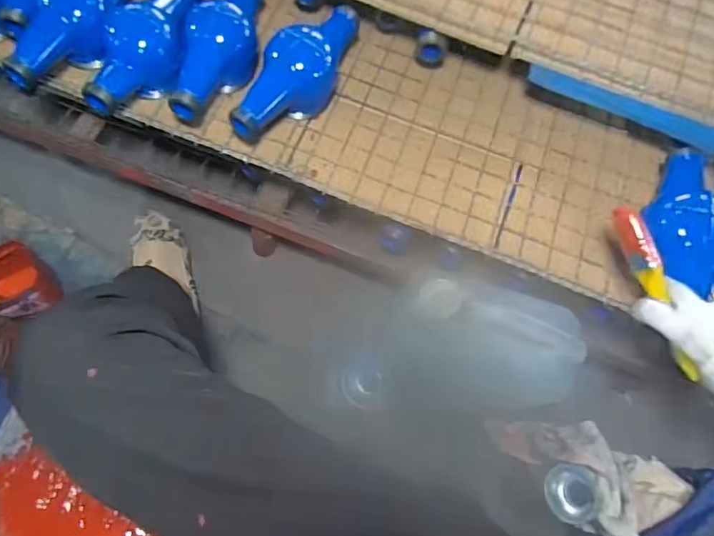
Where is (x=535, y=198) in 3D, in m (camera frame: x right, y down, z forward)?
(0.221, -0.087, 0.670)

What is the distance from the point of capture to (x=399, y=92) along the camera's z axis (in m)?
0.707

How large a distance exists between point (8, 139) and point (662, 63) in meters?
0.952

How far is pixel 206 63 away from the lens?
609 mm

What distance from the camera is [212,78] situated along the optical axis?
622 millimetres

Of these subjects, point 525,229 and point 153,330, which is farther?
point 525,229

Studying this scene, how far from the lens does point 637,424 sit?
2.585 feet

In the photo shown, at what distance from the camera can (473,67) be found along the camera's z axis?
0.737 meters

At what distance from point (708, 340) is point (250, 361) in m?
0.553

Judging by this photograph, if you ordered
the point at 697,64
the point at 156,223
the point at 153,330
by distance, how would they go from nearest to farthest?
1. the point at 153,330
2. the point at 697,64
3. the point at 156,223

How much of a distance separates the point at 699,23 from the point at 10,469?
3.372 feet

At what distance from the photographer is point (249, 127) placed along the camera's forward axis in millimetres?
582

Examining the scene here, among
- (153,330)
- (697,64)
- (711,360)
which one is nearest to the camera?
(153,330)

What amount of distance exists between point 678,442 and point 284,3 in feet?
2.762

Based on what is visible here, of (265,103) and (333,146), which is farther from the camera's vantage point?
(333,146)

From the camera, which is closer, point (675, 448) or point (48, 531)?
point (48, 531)

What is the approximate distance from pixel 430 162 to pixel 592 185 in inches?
8.12

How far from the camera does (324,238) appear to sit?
0.735 meters

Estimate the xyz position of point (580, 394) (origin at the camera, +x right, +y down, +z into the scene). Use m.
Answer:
(0.328, 0.189, 0.793)

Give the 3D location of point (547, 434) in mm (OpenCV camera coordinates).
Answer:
(233, 206, 657)

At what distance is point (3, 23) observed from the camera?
577mm

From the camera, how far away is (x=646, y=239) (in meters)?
0.523

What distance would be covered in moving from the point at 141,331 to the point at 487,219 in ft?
1.503
